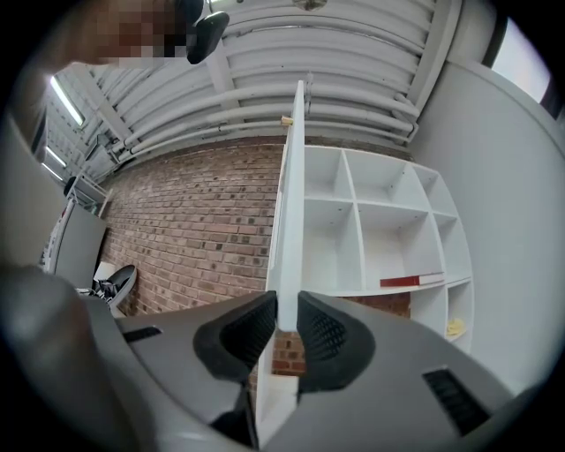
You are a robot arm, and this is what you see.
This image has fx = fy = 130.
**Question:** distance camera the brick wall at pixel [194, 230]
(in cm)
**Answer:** Approx. 79.1 centimeters.

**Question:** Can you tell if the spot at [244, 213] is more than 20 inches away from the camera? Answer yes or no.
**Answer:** Yes.

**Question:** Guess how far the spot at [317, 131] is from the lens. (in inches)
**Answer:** Approx. 43.2 inches.

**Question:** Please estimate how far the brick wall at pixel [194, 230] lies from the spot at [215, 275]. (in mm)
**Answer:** Approx. 349 millimeters.

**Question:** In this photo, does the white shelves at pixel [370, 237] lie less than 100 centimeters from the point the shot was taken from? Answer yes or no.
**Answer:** Yes.

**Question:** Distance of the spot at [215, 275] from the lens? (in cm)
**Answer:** Approx. 67.6 centimeters.

